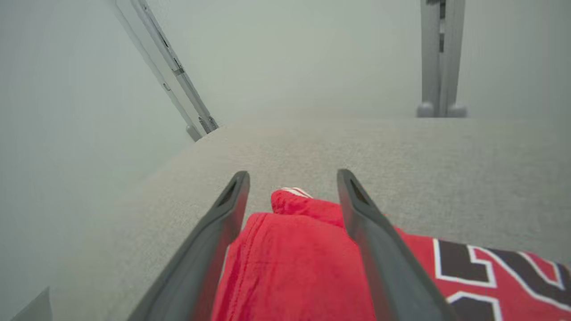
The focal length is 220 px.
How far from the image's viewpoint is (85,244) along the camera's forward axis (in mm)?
364

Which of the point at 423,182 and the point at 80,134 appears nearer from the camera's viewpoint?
the point at 423,182

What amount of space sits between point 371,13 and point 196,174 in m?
0.550

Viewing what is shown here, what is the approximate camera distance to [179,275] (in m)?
0.062

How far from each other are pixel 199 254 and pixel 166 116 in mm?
1133

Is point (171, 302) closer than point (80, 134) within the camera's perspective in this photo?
Yes

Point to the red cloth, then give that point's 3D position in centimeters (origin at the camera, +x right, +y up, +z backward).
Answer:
(290, 249), at (0.3, -6.9, -16.6)

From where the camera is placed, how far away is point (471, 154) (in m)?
0.234

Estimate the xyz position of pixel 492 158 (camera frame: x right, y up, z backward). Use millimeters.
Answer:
(214, 0, -220)

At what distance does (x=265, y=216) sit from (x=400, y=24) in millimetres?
566

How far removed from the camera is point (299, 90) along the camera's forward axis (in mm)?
783

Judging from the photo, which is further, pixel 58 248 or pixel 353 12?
pixel 58 248

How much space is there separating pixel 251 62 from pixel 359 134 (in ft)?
2.062

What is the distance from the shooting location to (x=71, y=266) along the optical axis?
0.334 meters

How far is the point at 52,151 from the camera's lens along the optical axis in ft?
2.268

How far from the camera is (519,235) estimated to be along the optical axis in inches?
6.15

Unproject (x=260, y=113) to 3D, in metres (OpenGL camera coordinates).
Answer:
(-0.112, 0.199, -0.960)

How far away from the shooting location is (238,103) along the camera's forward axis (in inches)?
39.49
